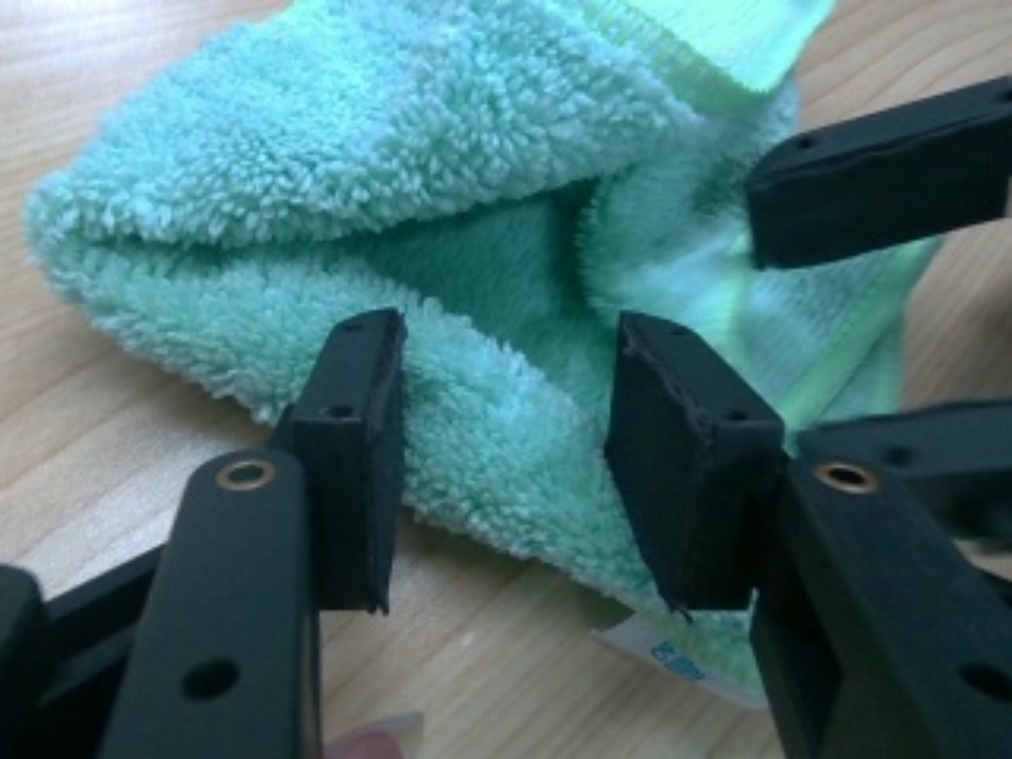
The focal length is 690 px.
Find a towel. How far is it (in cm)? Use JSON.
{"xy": [463, 162], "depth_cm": 9.3}
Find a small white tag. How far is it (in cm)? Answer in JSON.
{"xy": [634, 637], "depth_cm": 11.5}
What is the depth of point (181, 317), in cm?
9.7
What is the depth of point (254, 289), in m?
0.099
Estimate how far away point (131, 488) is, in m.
0.114
